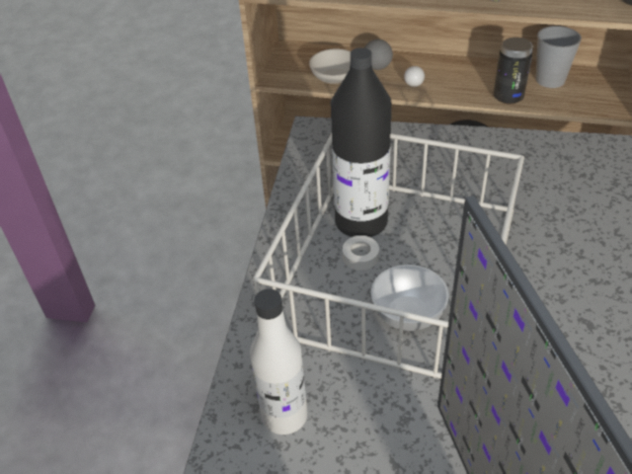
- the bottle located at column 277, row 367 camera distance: 81.1 cm
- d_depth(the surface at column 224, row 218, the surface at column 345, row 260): 109.4 cm
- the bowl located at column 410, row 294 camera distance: 105.8 cm
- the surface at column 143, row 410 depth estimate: 173.1 cm
